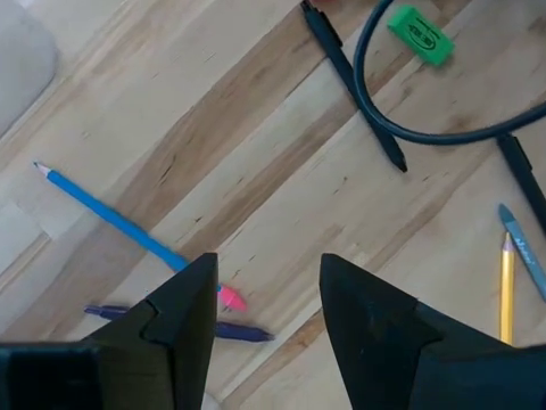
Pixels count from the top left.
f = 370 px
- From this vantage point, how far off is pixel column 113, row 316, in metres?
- 0.269 metres
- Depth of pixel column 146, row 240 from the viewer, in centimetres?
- 26.7 centimetres
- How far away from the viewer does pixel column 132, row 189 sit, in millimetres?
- 269 millimetres
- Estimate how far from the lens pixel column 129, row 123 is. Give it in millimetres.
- 267 millimetres
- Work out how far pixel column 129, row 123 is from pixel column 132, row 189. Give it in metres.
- 0.049 metres
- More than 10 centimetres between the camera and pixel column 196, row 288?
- Nope
